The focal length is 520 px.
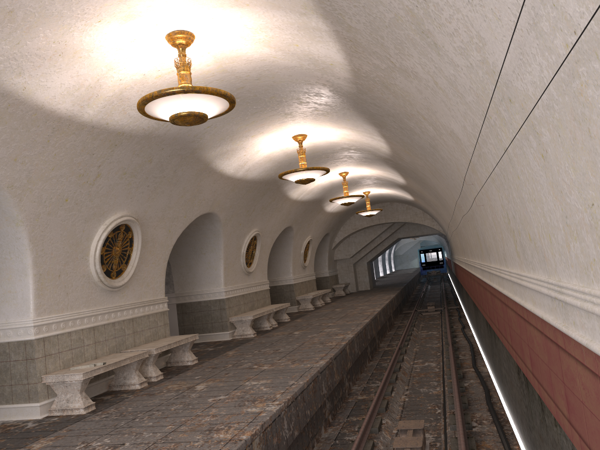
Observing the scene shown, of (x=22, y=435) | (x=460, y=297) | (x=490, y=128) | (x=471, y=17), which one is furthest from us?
(x=460, y=297)

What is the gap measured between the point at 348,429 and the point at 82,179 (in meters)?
5.23

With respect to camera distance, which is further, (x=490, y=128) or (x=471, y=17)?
(x=490, y=128)

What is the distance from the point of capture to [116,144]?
699cm

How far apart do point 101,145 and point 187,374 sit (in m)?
3.81

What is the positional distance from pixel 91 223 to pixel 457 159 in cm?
511

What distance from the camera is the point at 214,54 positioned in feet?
19.7

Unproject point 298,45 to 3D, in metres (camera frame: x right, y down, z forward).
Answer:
(-0.02, -1.89, 5.48)

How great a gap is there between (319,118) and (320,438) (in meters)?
5.08

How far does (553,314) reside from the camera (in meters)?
2.87

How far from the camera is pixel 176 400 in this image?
21.4 ft

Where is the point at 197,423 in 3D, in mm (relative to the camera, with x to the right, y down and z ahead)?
(-1060, 2044, 5354)

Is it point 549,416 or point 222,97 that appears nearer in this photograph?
point 549,416

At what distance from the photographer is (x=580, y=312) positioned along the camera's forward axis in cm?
227

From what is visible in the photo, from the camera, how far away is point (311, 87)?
707 centimetres

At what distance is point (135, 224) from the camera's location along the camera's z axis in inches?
329

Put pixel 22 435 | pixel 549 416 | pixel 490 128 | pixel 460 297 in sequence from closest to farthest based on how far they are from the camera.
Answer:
1. pixel 490 128
2. pixel 549 416
3. pixel 22 435
4. pixel 460 297

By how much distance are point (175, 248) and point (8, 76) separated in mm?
7715

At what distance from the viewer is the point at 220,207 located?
36.8ft

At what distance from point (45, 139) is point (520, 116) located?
530 cm

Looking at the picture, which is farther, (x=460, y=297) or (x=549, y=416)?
(x=460, y=297)

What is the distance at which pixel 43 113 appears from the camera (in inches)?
221

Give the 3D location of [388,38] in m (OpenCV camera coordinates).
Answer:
(0.66, -1.39, 3.90)
